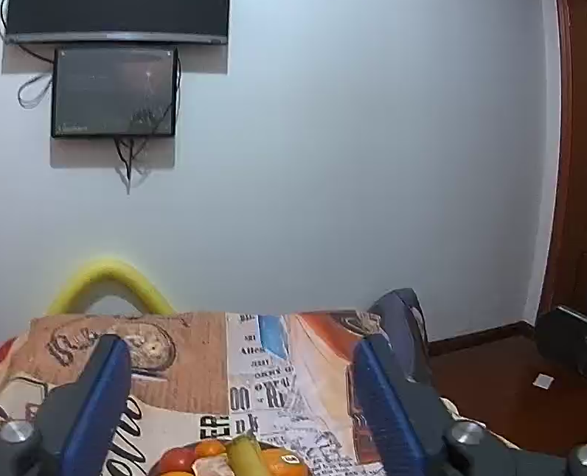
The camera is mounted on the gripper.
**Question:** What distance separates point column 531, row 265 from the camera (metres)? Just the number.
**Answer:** 2.24

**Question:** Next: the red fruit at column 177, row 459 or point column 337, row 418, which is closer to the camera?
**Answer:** red fruit at column 177, row 459

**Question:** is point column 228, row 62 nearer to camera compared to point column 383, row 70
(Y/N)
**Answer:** Y

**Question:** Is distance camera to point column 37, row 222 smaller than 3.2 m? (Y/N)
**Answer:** Y

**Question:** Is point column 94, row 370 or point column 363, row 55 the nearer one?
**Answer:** point column 94, row 370

